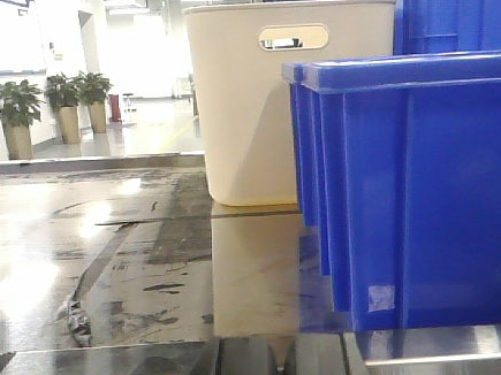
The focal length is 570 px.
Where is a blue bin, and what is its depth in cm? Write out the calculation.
Position in the image: (478, 186)
Opposite edges: (475, 54), (490, 322)
Size in pixels = sqrt((490 - 475)**2 + (322 - 54)**2) = 268 px
True size ~ 15.7 cm
Depth = focal length * true size / size in pixels = 570 * 15.7 / 268 = 33.4 cm
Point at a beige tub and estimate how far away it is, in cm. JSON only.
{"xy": [272, 107], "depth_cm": 65.1}
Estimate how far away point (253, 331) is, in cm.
38.0
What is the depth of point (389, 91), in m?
0.30
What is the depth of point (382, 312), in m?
0.34
